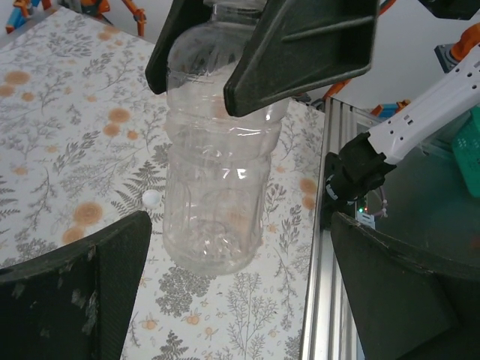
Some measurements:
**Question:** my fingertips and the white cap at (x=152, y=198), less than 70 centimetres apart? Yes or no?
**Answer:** yes

